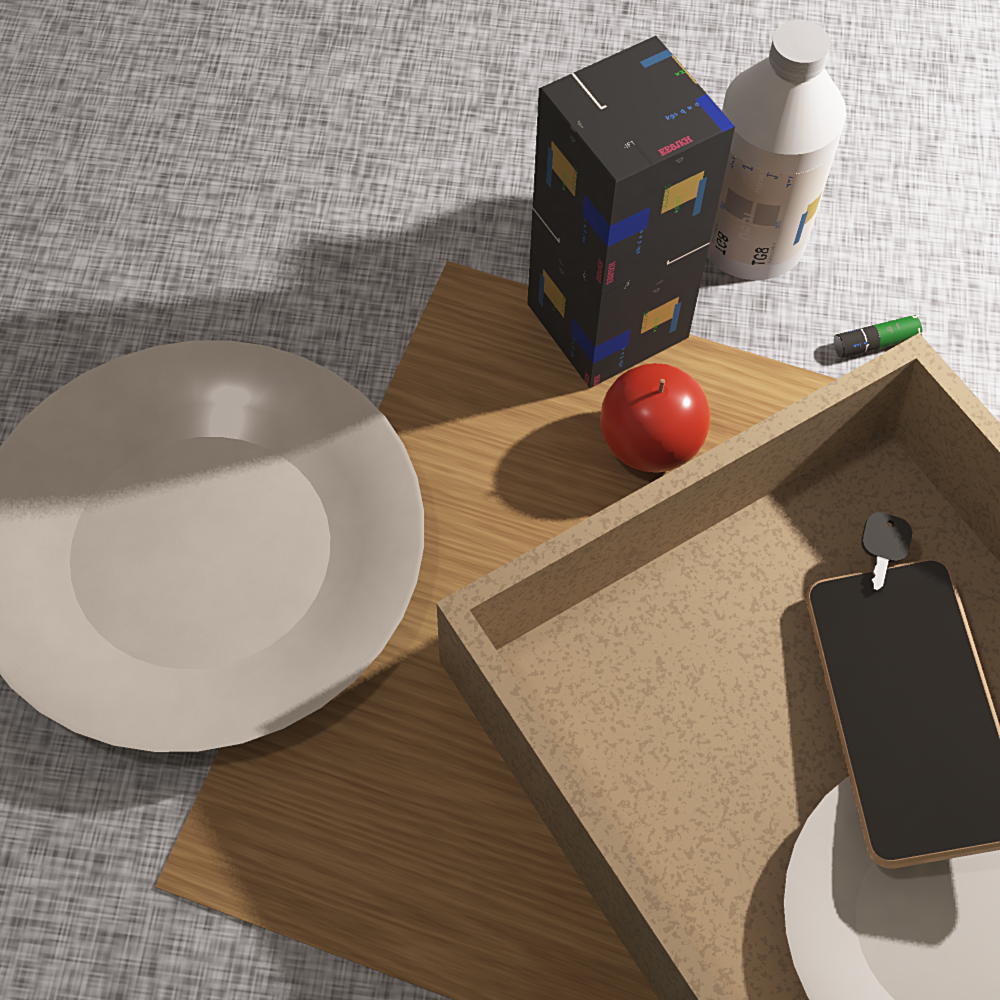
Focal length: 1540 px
1. Roughly how far is the key seen at [885, 543] from the point at [104, 698] in the actual scene in m?
approx. 0.412 m
2. Compute the depth difference, the point at [11, 16] minus the key seen at [885, 543]. I need it in m.
approx. 0.210 m
3. I'd like the distance from the camera to the plate seen at [201, 545]. I need it in m.
approx. 0.833 m
4. the camera and the box seen at [623, 207] more than 0.3 m apart?
yes
5. Could you estimate how far the battery seen at [876, 336] is from the camera in m?
approx. 0.894 m
6. Is the point at [874, 749] nearer to the point the photo was taken from than the point at [715, 234]?
yes
